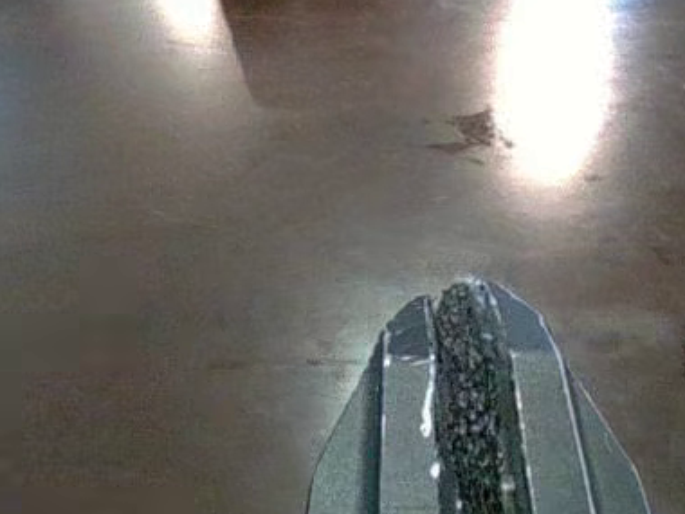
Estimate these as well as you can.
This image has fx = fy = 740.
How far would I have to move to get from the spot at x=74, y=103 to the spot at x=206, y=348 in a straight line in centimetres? The spot at x=74, y=103 and the spot at x=206, y=348 are 19.9 cm apart.
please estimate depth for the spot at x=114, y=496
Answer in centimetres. The spot at x=114, y=496 has a depth from the camera of 20.2 cm.
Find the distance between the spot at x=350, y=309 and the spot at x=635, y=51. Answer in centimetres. In the real scene, the spot at x=350, y=309 and the spot at x=635, y=51 are separated by 19.0 cm, point to point.
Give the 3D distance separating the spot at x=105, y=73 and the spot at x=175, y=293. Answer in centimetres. The direct distance between the spot at x=105, y=73 and the spot at x=175, y=293 works out to 19.1 cm.
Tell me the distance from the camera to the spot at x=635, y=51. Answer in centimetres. The spot at x=635, y=51 appears at a camera distance of 32.2 cm.
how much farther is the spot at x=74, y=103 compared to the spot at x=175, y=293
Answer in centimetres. The depth gap between the spot at x=175, y=293 and the farther spot at x=74, y=103 is 11.7 cm.
